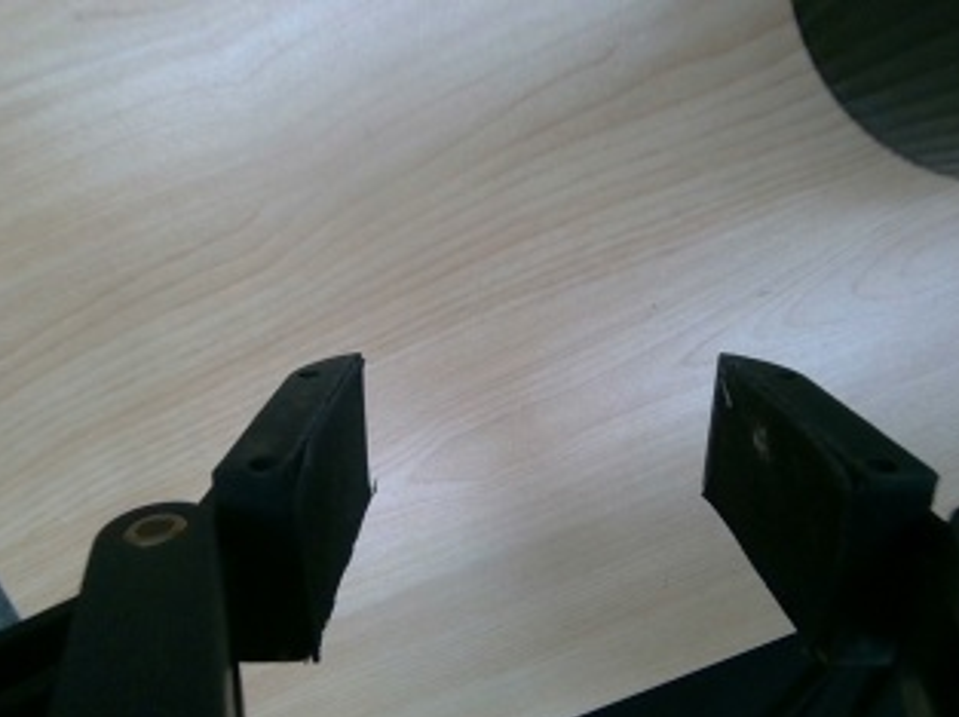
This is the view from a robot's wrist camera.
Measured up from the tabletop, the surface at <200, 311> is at 0.000 meters.
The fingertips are 0.171 meters off the tabletop.
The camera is 0.281 meters above the tabletop.
